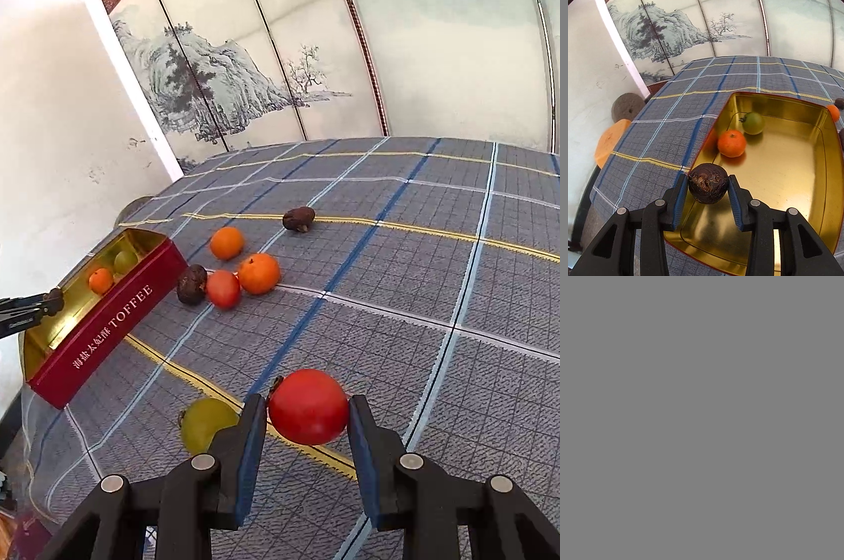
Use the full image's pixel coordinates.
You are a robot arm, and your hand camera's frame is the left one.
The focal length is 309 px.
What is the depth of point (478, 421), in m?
0.144
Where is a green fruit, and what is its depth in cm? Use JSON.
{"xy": [207, 423], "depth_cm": 16.0}
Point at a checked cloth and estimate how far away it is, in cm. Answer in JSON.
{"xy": [508, 309], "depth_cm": 18.4}
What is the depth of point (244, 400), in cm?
19.8
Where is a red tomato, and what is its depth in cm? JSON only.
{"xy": [309, 405], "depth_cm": 11.1}
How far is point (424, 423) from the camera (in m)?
0.155
